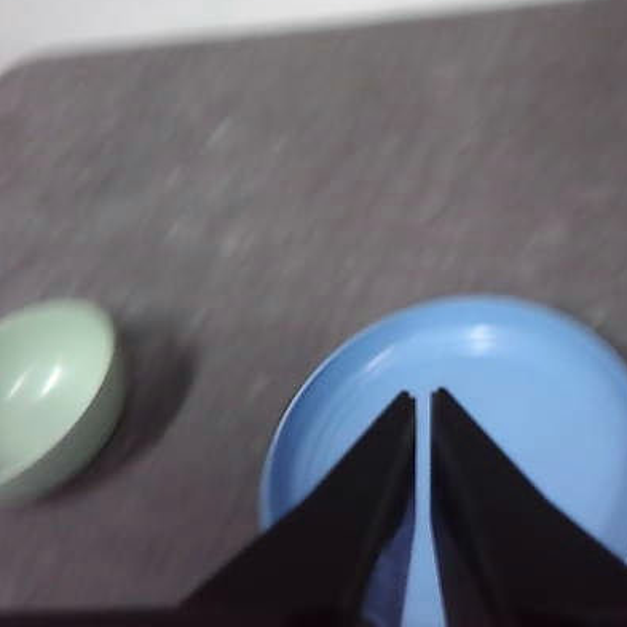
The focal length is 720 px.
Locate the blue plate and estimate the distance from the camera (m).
(517, 388), 0.400 meters
